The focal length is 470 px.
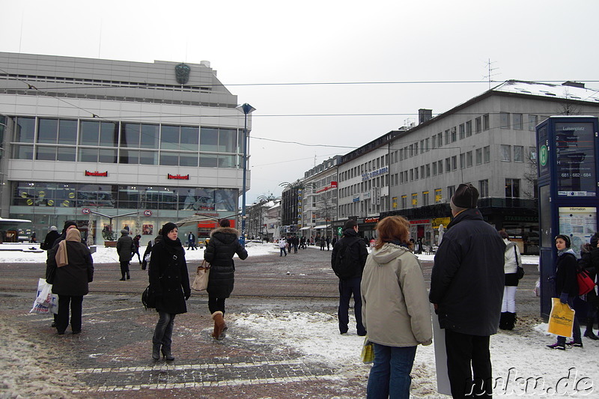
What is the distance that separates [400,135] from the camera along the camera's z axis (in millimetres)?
61594

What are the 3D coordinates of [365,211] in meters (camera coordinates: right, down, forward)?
(10.34, 1.89, 73.50)

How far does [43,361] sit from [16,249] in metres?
31.0

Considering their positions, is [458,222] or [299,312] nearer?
[458,222]

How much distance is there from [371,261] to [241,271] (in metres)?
18.6

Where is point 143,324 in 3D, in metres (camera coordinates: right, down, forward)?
(-2.70, 2.16, 8.06)

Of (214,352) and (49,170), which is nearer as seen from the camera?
(214,352)

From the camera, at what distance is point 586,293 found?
6.60 meters

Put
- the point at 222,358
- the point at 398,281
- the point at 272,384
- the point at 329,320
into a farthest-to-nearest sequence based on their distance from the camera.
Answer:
the point at 329,320 → the point at 222,358 → the point at 272,384 → the point at 398,281

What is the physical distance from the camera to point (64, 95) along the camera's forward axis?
51625 millimetres

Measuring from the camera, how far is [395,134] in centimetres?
6631

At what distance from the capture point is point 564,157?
26.6 feet

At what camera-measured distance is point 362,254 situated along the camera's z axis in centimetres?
729

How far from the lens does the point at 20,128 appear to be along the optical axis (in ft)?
163

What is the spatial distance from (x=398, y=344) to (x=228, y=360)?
291 centimetres

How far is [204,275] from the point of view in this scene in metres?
6.98

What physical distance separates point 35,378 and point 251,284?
1059 centimetres

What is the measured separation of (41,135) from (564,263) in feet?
178

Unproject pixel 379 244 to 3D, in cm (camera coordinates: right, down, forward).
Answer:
(65, 37, 379)

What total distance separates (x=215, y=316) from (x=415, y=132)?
2152 inches

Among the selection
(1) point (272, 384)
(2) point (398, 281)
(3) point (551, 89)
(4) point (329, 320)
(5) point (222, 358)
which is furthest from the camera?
(3) point (551, 89)

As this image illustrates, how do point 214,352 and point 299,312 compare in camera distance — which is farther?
point 299,312

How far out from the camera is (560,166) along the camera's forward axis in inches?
318
